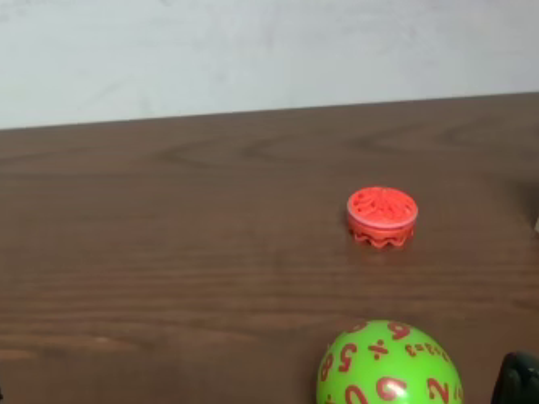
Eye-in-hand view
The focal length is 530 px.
Input: Suppose a cable pulls the orange disc and the green ball toward the lens at the same speed. Does the green ball arrive first?
Output: yes
Input: If an object at the centre and the green ball were listed from right to left, would the green ball be listed after or before the centre object?
Output: before
Input: Flicking between left and right images of a stereo camera here, which would appear to jump less: the green ball or the orange disc?
Output: the orange disc
Input: With y measured upward from the image's bottom edge, is the y of the green ball less than the y of the orange disc?
Output: yes
